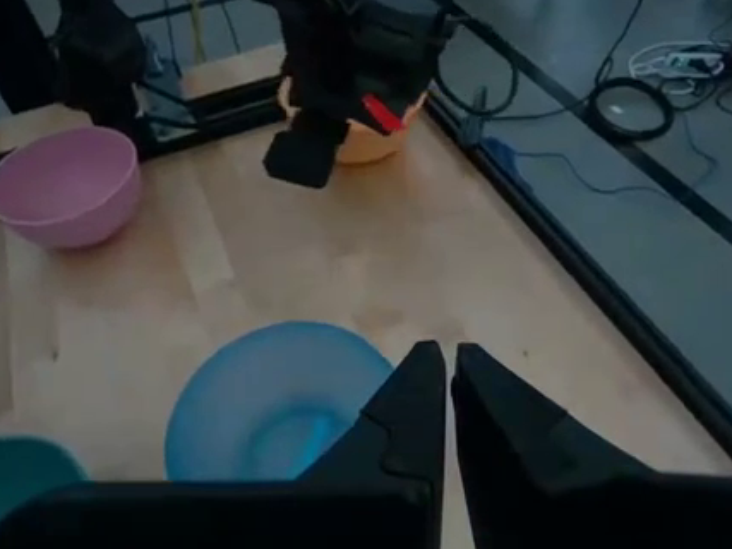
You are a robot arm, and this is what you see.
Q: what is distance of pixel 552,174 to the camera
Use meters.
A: 1.76 m.
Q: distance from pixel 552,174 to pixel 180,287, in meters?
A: 1.47 m.
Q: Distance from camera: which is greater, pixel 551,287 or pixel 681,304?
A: Pixel 681,304.
